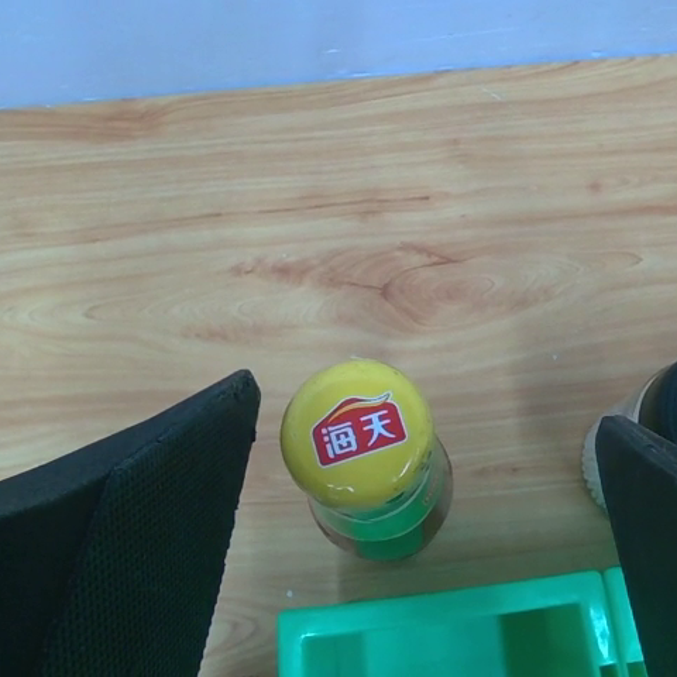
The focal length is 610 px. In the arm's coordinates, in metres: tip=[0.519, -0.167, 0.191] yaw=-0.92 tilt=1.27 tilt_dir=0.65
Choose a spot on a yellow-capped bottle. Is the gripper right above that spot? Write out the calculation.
Yellow-capped bottle: at (364, 452)
Going straight down, the gripper lands at: (424, 420)
Error right in the picture ≈ -0.012 m
Error up in the picture ≈ -0.012 m
Picture right, in the arm's axes = (cos(yaw), sin(yaw)) = (cos(-0.92), sin(-0.92)) = (0.606, -0.796)
Picture up, in the arm's axes = (-sin(yaw), cos(yaw)) = (0.796, 0.606)
Move = error right × picture right + error up × picture up = -0.012 × (0.606, -0.796) + (-0.012) × (0.796, 0.606) = (-0.017, 0.002) m
Target = tip + move = (0.519, -0.167) + (-0.017, 0.002) = (0.502, -0.165) m
Distance to move = √((-0.017)² + 0.002²) = 0.017 m
Lined up (within 0.02 m)? 0.017 < 0.02, so yes
